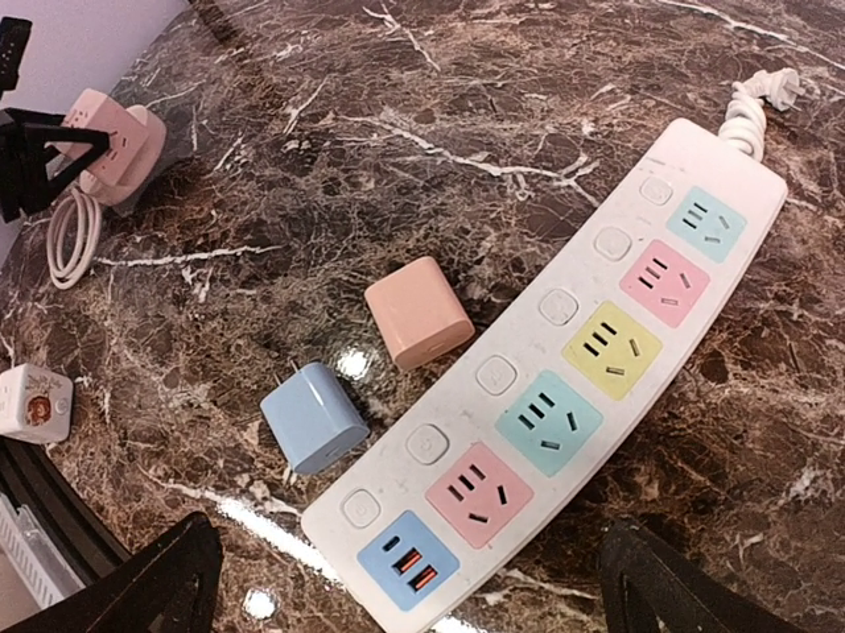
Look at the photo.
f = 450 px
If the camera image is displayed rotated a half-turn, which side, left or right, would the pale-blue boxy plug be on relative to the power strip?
right
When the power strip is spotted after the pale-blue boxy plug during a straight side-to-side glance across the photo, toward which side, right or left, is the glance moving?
right
